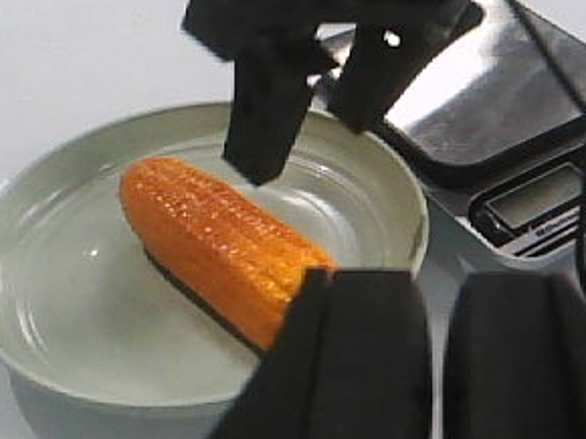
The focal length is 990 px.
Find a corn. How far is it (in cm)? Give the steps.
Pixel: (239, 259)
Opposite edges: (178, 282), (245, 198)
Size in pixels = √((245 - 178)² + (282 - 198)²) = 107 px
Actual size ≈ 4.4 cm
Depth = focal length · actual size / size in pixels = 990 · 4.4 / 107 = 40.7 cm
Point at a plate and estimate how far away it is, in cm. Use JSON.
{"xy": [71, 306], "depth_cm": 42.5}
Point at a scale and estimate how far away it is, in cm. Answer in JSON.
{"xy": [490, 134], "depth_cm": 48.7}
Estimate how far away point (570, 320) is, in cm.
9.9
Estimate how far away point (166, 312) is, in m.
0.425
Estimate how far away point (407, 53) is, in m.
0.379
